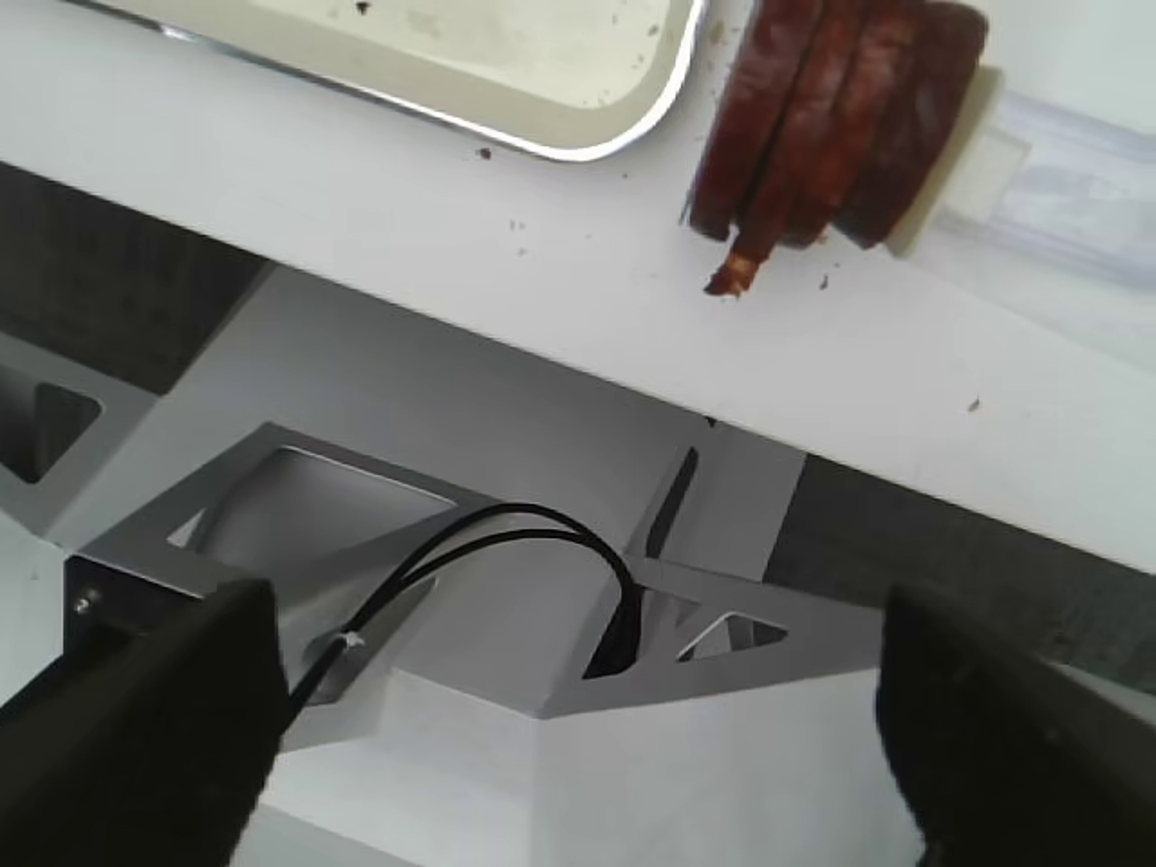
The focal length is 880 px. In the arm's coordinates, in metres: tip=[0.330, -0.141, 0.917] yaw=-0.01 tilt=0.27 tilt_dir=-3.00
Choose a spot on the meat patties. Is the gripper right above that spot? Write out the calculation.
Meat patties: at (842, 120)
Spot straight below the gripper: (717, 315)
Gap right in the image: about 0.026 m
Gap up in the image: about 0.060 m
Image right, in the arm's axes = (cos(yaw), sin(yaw)) = (cos(-0.01), sin(-0.01)) = (1.000, -0.010)
Image up, in the arm's axes = (-sin(yaw), cos(yaw)) = (0.010, 1.000)
Move = gap right * image right + gap up * image up = 0.026 * (1.000, -0.010) + 0.060 * (0.010, 1.000) = (0.027, 0.060) m
New position = tip + move = (0.330, -0.141) + (0.027, 0.060) = (0.357, -0.081) m
Length of the move = sqrt(0.027^2 + 0.060^2) = 0.066 m
Lined up (within 0.02 m)? 0.066 >= 0.02, so no
